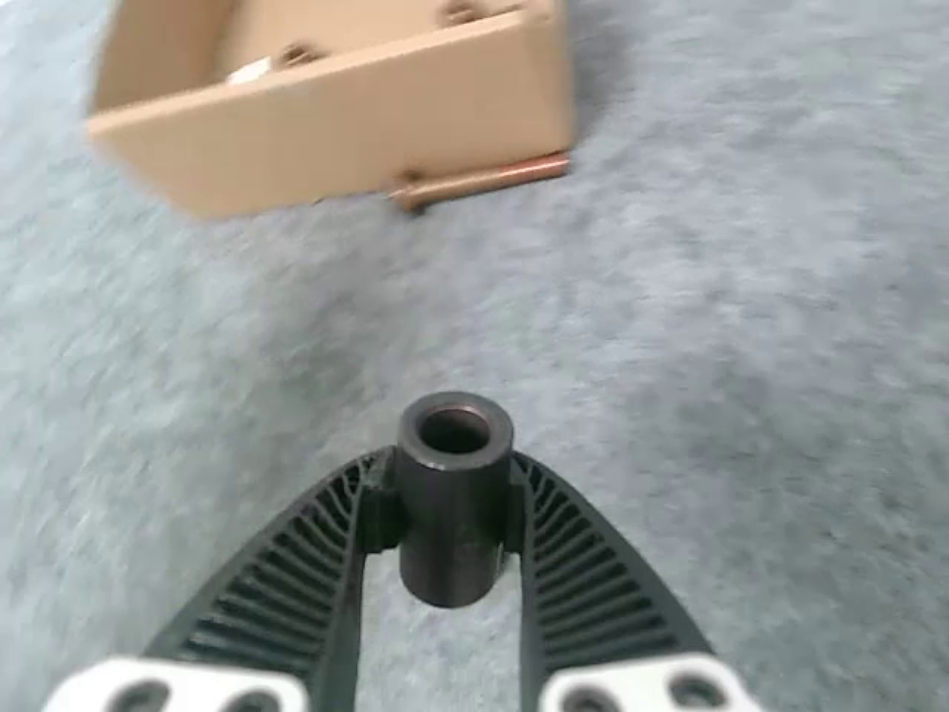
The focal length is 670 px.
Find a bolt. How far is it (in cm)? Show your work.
Pixel: (482, 181)
Endpoints: (389, 196), (565, 172)
Span in the image = sqrt((565 - 389)**2 + (196 - 172)**2) = 178 px
Physical span ~ 7.3 cm
Distance from the camera = focal length * physical span / span in the image = 670 * 7.3 / 178 = 27.5 cm
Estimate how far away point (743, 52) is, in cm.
27.1
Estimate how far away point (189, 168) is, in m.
0.286
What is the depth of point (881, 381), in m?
0.209
